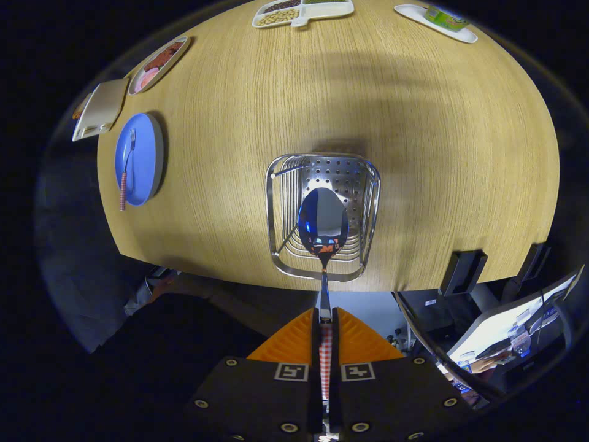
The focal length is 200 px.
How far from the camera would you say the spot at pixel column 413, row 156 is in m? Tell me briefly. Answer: 0.175 m from the camera.
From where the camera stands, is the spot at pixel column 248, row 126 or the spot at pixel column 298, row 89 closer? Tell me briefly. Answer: the spot at pixel column 298, row 89
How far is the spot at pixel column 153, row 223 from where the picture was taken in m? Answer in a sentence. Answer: The spot at pixel column 153, row 223 sits about 0.362 m away.
